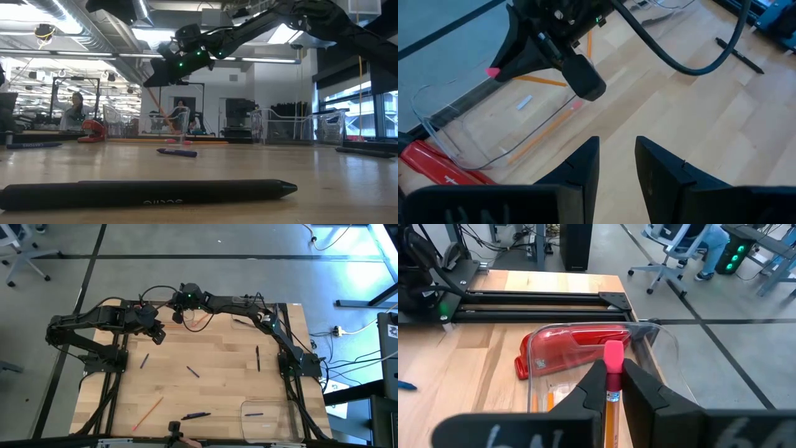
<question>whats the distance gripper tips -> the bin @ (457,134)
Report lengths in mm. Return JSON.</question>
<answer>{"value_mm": 400}</answer>
